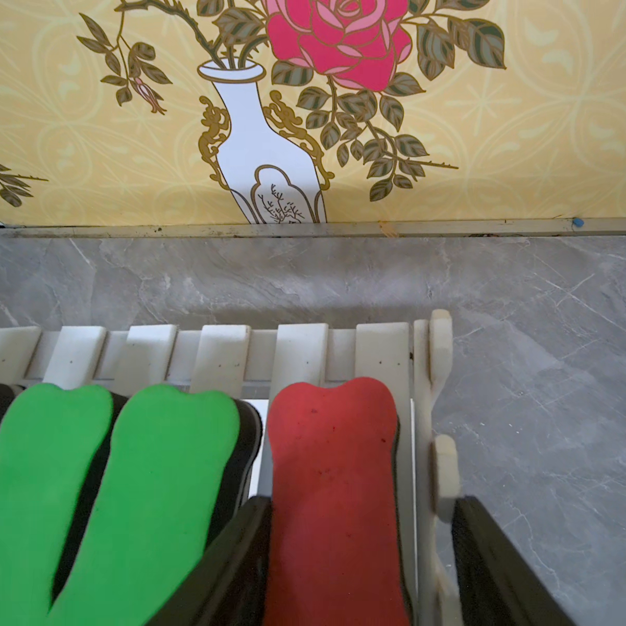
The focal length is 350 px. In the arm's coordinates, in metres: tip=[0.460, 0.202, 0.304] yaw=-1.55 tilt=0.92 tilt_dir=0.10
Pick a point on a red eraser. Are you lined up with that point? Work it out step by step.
Red eraser: at (332, 489)
Where the gripper would land if lowered straight down: (357, 516)
Gap right in the image ≈ -0.006 m
Gap up in the image ≈ 0.006 m
Image right, in the arm's axes = (cos(yaw), sin(yaw)) = (cos(-1.55), sin(-1.55)) = (0.021, -1.000)
Image up, in the arm's axes = (-sin(yaw), cos(yaw)) = (1.000, 0.021)
Move = gap right × image right + gap up × image up = -0.006 × (0.021, -1.000) + 0.006 × (1.000, 0.021) = (0.006, 0.006) m
New position = tip + move = (0.460, 0.202) + (0.006, 0.006) = (0.466, 0.208) m
Distance to move = √(0.006² + 0.006²) = 0.008 m
Lined up (within 0.02 m)? 0.008 < 0.02, so yes
